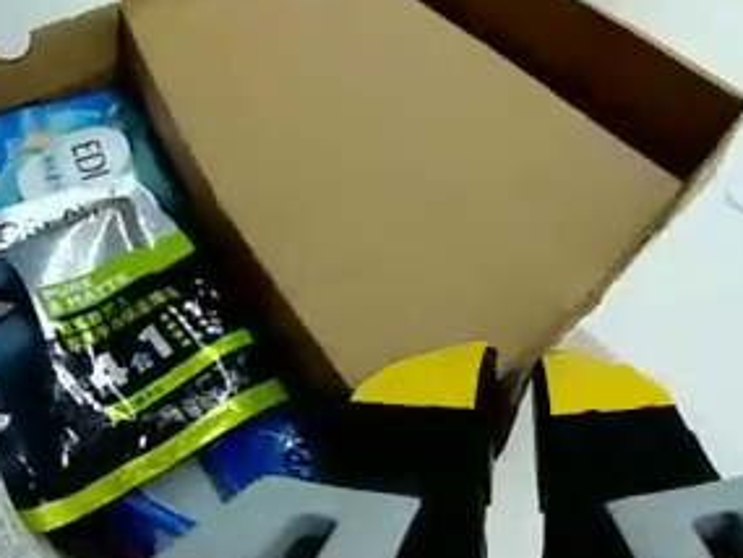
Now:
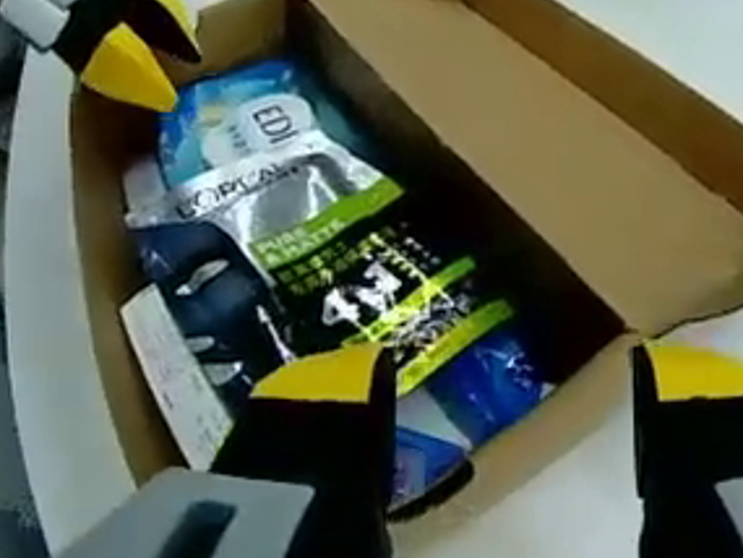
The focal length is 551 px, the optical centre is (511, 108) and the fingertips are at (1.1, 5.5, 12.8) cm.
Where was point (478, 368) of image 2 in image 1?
[252, 450]
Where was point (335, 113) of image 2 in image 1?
[148, 153]
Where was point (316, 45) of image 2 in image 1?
[137, 81]
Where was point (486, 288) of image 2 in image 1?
[258, 366]
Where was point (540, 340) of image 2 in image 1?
[313, 429]
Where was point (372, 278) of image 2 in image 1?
[145, 342]
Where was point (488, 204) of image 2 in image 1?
[257, 277]
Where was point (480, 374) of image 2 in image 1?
[255, 455]
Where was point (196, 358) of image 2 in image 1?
out of view
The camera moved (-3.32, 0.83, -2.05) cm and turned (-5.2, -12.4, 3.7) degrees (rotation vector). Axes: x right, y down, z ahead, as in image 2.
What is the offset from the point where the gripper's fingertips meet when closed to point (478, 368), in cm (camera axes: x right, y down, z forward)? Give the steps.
In image 1: (252, 450)
Lens distortion: too large to triangulate
Estimated depth ≈ 17.9 cm
Right of the camera ≈ -1.2 cm
Down from the camera ≈ 9.2 cm
From the fingertips = (right, down, depth) - fingertips = (-1.2, 9.2, 17.9) - (1.1, 5.5, 12.8) = (-2.3, 3.7, 5.1) cm
Is that point where the fingertips would close? no
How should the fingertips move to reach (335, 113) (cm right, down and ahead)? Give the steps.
In image 1: (148, 153)
Lens distortion: too large to triangulate
Estimated depth ≈ 30.0 cm
Right of the camera ≈ -10.0 cm
Down from the camera ≈ 0.3 cm
From the fingertips = (right, down, depth) - fingertips = (-10.0, 0.3, 30.0) - (1.1, 5.5, 12.8) = (-11.1, -5.2, 17.2) cm
Is that point where the fingertips would close? no
